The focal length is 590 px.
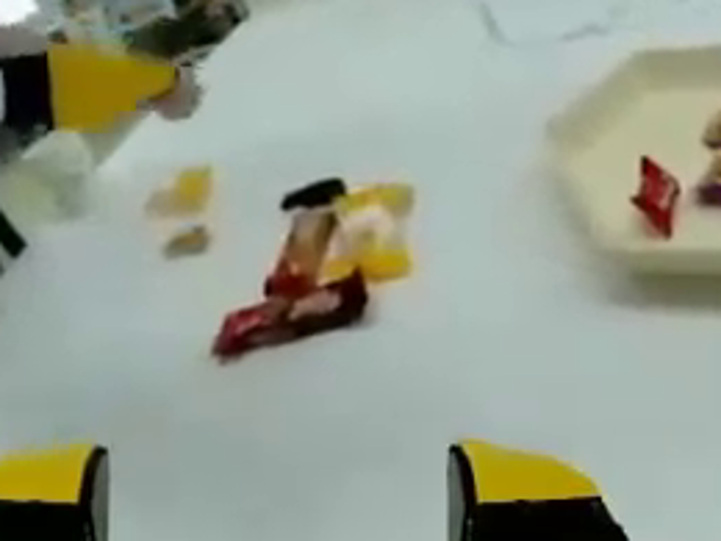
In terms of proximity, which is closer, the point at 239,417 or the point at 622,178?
the point at 239,417

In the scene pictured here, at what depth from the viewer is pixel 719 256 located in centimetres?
22.8

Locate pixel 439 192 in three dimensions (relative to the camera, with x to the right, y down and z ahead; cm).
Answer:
(5.3, -5.0, 38.6)

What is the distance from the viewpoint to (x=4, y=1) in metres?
3.79

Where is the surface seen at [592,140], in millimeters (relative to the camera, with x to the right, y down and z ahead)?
(151, -78, 351)

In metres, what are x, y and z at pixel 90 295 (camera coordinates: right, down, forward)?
(-0.220, 0.026, 0.449)

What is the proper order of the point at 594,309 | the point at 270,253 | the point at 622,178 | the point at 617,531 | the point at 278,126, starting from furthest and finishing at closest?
the point at 278,126
the point at 270,253
the point at 622,178
the point at 594,309
the point at 617,531

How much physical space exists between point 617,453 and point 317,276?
0.20 meters

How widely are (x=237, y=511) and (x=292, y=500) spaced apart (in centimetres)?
2.7

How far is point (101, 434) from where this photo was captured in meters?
0.32

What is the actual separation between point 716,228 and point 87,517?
0.975 feet

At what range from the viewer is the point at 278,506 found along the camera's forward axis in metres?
0.25

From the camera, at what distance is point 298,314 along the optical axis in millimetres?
325

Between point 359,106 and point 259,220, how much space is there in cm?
16.3

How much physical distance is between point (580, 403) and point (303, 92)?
1.543 ft

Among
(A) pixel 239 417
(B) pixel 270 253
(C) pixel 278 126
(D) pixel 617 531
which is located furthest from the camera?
(C) pixel 278 126

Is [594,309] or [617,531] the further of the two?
[594,309]

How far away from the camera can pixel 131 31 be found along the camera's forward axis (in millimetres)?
3341

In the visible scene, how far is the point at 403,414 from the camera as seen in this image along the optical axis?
26.7cm

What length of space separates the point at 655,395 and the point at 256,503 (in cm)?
18.0

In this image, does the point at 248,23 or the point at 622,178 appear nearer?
the point at 622,178

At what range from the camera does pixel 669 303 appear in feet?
0.83

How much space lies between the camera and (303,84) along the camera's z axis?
0.63m
